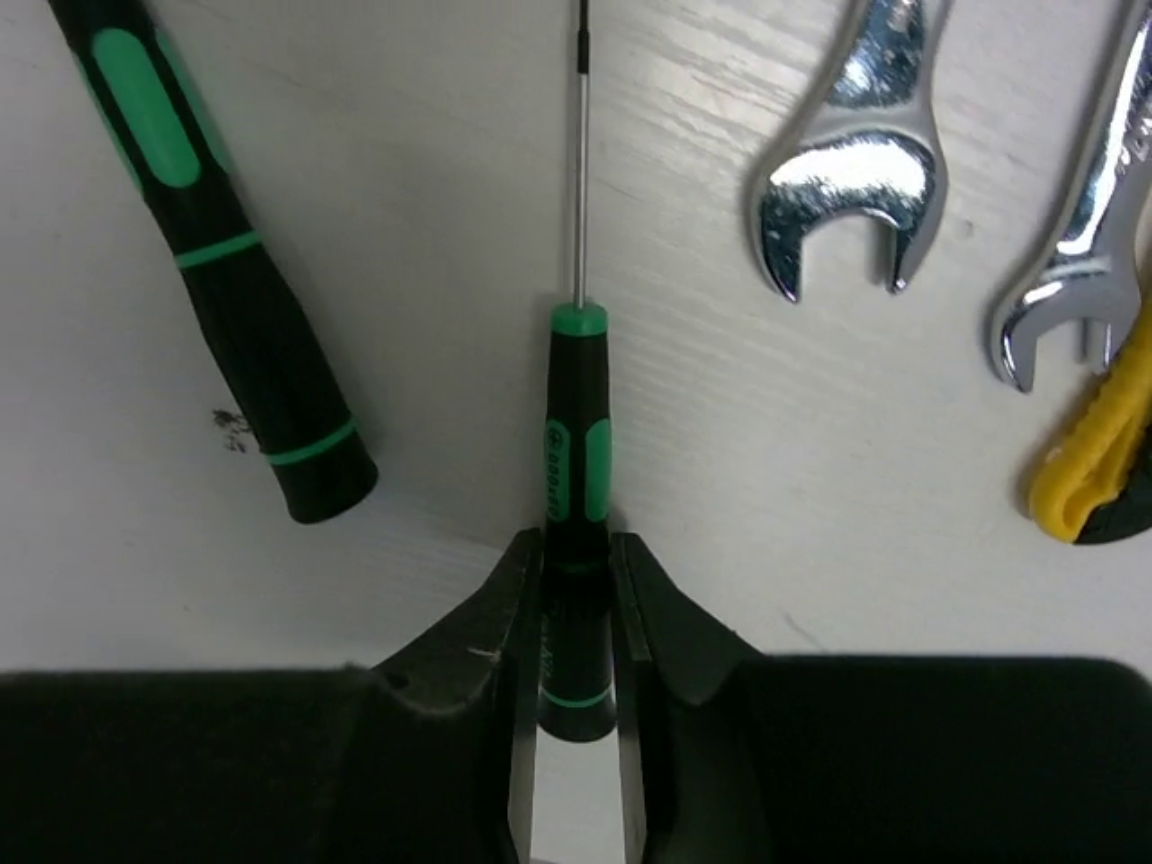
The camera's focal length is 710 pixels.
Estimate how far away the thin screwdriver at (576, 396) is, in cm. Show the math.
True span ≈ 13.1 cm
Edges: (576, 45), (576, 740)
Apparent span = 740 - 45 = 695 px
Depth = focal length · true span / apparent span = 710 · 13.1 / 695 = 13.4 cm
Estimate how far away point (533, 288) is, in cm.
12.4
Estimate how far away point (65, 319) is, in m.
0.123
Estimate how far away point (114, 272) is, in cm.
12.0
